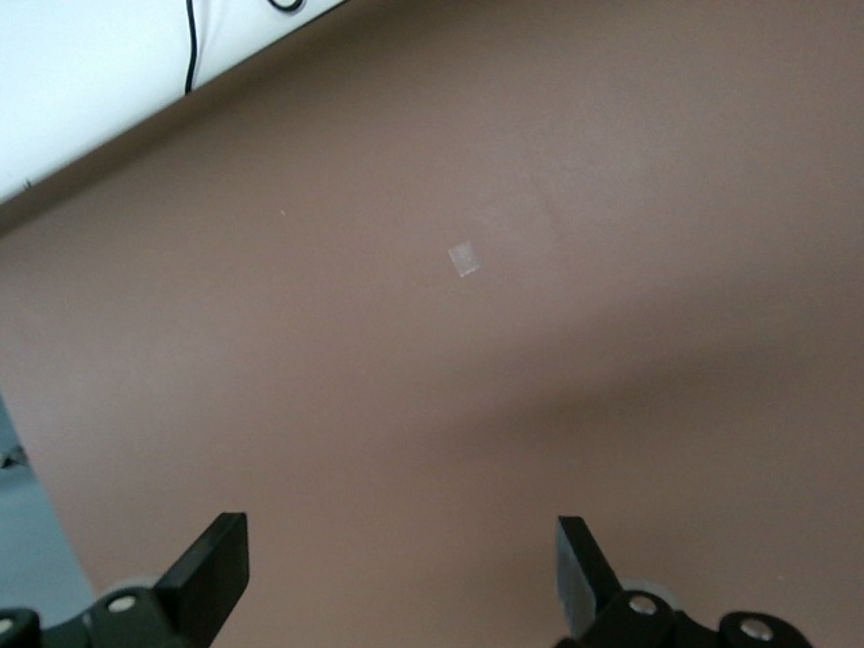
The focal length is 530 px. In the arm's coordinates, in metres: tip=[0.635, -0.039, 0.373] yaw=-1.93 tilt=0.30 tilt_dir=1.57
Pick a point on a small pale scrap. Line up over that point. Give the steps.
Small pale scrap: at (463, 255)
Going straight down, the gripper lands at: (530, 321)
Error right in the image ≈ -0.068 m
Error up in the image ≈ 0.065 m
Image right, in the arm's axes = (cos(yaw), sin(yaw)) = (cos(-1.93), sin(-1.93)) = (-0.352, -0.936)
Image up, in the arm's axes = (-sin(yaw), cos(yaw)) = (0.936, -0.352)
Move = error right × image right + error up × image up = -0.068 × (-0.352, -0.936) + 0.065 × (0.936, -0.352) = (0.085, 0.041) m
Target = tip + move = (0.635, -0.039) + (0.085, 0.041) = (0.720, 0.002) m
Distance to move = √(0.085² + 0.041²) = 0.094 m
Lined up before moving (within 0.02 m)? 0.094 ≥ 0.02, so no
